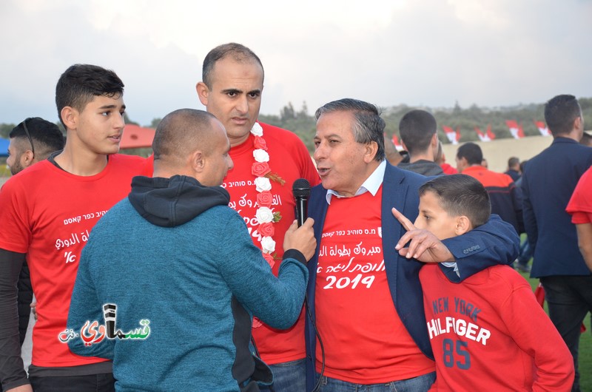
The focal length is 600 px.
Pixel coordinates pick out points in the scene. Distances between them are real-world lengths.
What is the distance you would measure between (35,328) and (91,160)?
102cm

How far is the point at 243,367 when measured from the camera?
2496 mm

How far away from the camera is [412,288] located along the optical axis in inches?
126

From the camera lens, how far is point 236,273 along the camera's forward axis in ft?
7.61

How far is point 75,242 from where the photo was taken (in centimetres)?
337

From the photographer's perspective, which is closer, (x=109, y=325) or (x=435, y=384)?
(x=109, y=325)

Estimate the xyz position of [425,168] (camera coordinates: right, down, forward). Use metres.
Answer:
(1.20, -0.26, 5.57)

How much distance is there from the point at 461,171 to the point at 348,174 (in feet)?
21.7

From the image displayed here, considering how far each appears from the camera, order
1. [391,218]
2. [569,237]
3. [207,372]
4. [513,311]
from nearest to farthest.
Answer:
[207,372], [513,311], [391,218], [569,237]

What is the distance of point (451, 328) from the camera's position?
2988mm

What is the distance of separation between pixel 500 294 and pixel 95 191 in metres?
2.31

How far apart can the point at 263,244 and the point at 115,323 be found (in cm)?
129

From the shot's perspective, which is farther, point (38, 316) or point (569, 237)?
point (569, 237)

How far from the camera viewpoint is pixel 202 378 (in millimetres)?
2330

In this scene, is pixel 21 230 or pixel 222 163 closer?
pixel 222 163

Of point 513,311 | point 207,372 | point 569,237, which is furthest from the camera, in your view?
point 569,237

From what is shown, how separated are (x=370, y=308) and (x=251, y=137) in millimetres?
1406

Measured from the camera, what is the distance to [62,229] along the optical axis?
3.36 meters

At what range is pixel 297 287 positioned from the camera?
2621 millimetres

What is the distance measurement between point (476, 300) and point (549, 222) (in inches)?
132

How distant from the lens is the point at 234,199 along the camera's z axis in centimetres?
367

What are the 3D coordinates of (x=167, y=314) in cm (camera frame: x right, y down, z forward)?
(-49, 46, 230)

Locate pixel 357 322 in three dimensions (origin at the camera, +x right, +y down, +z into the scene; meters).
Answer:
(0.33, 0.68, 3.19)
